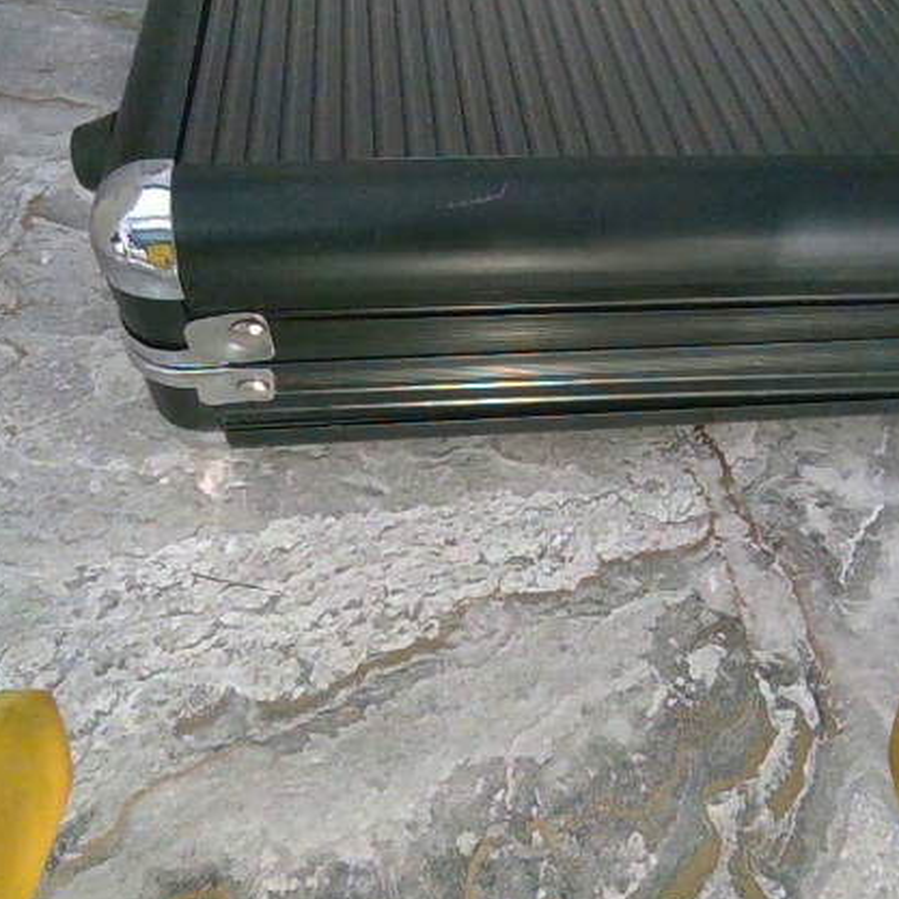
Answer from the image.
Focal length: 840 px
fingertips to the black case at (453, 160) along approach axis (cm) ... 6.9
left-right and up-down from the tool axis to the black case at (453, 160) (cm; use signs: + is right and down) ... -0.4, -5.0
